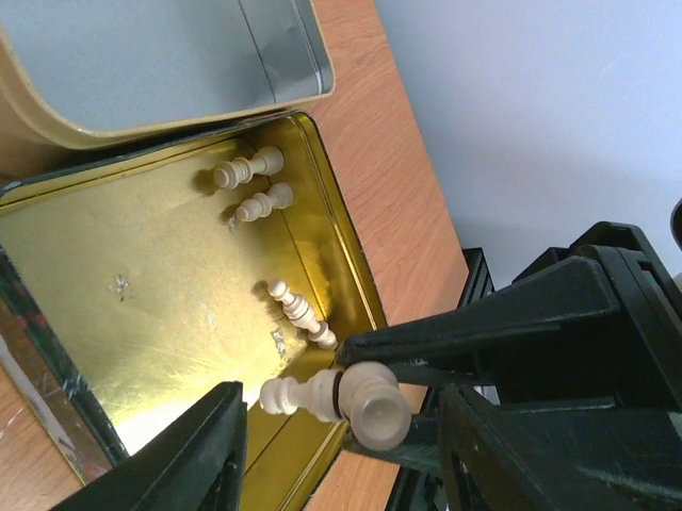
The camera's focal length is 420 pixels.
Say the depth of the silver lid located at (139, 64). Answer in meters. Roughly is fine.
Approximately 0.21 meters.

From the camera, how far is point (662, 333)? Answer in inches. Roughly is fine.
Roughly 4 inches.

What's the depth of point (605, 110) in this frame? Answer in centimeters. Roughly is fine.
The camera is 49 centimeters from point (605, 110).

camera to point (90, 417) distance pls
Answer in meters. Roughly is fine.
Roughly 0.13 meters.

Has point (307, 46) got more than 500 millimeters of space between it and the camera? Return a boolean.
false

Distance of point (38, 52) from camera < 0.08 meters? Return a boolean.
false

